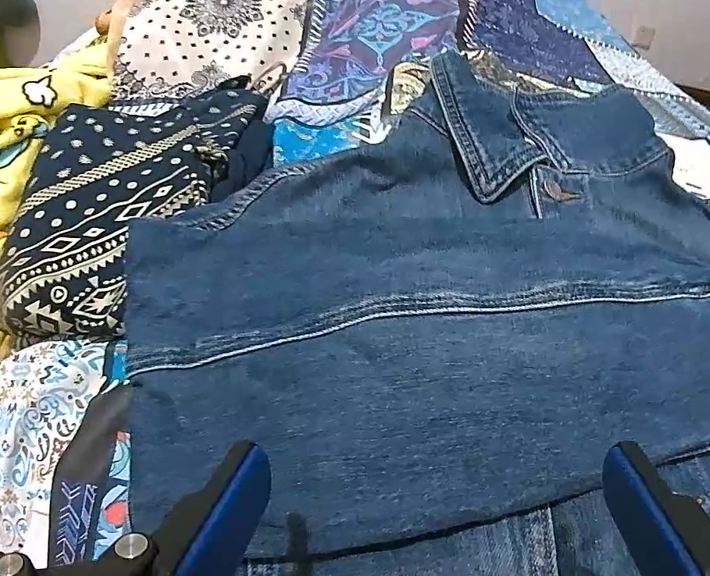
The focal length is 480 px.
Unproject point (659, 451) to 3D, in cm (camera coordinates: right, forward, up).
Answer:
(12.0, 15.5, -6.5)

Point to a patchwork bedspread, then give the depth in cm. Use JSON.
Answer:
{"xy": [404, 5], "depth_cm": 50.6}

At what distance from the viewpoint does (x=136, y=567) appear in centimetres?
6.7

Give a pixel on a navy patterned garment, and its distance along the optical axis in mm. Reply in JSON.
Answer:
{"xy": [108, 208], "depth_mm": 320}

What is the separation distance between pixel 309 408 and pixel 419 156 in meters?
0.170

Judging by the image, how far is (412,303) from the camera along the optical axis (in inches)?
9.06

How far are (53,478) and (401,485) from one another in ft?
0.681

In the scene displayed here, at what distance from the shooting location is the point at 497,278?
0.237 metres

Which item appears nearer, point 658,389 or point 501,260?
point 658,389

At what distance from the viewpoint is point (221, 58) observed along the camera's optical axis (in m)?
0.498

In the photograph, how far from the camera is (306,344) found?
0.725 ft

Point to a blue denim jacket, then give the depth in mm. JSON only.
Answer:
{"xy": [475, 333], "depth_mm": 213}

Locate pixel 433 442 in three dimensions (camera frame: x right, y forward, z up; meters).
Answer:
(0.029, 0.176, -0.059)

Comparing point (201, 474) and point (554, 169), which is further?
point (554, 169)

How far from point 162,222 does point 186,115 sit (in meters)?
0.193

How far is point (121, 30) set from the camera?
1.502ft

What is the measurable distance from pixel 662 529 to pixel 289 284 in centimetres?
21.2

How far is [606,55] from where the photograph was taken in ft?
1.826

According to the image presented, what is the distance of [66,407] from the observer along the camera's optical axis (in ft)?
0.866

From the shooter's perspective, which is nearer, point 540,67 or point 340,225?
point 340,225
